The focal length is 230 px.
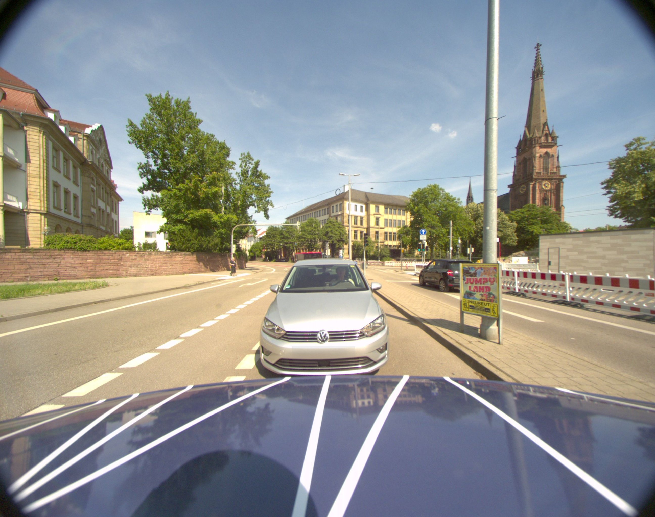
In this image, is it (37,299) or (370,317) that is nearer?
(370,317)

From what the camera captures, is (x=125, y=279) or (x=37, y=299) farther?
(x=125, y=279)

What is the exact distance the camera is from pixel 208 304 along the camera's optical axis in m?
8.94

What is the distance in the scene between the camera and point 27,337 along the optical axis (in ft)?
17.8

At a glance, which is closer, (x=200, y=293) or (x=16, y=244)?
(x=200, y=293)

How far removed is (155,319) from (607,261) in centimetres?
1885

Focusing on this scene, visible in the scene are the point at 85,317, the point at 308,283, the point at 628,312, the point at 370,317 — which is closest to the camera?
the point at 370,317

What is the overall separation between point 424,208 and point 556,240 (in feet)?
155

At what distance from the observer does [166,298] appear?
35.3 ft

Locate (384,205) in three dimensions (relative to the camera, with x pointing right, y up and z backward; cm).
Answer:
(1836, 1804, -7505)

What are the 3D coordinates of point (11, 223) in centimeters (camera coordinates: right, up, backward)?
(-3023, 359, -2193)

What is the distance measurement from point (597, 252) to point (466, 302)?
12846 millimetres

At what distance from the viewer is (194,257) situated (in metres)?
24.6

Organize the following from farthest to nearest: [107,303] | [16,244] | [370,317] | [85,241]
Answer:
[16,244]
[85,241]
[107,303]
[370,317]

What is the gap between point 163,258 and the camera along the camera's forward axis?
2151 cm

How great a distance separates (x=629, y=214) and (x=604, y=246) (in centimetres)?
4249

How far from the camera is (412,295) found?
9.24m

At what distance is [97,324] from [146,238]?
7859 cm

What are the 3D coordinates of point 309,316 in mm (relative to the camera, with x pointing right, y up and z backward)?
(-258, -740, -3081)

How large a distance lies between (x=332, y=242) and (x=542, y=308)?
2208 inches

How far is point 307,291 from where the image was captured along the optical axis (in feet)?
16.4

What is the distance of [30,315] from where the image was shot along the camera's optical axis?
23.6ft

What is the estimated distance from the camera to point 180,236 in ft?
77.1
